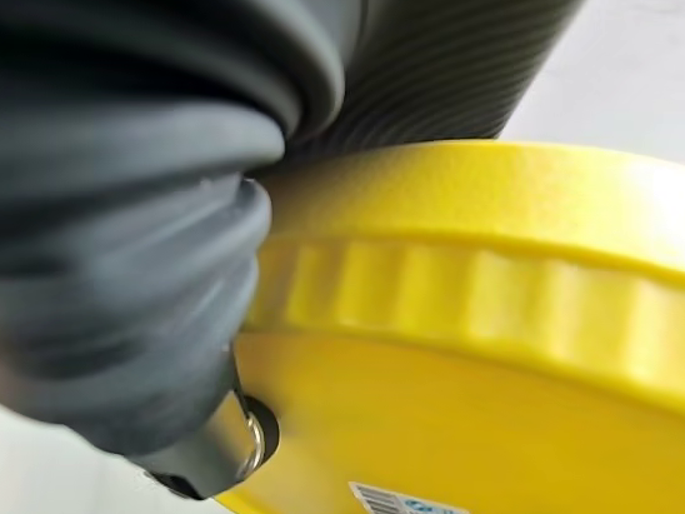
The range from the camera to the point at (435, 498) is 0.133 metres.
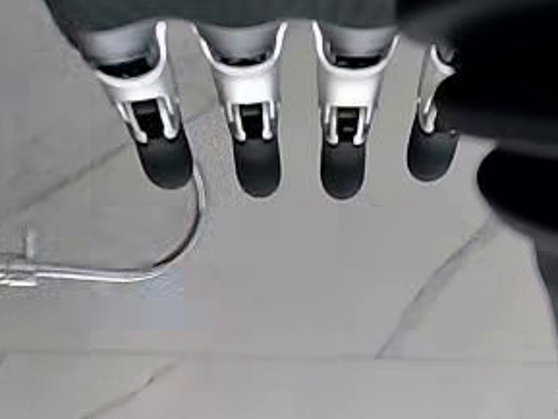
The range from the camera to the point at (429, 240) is 1.030 metres.
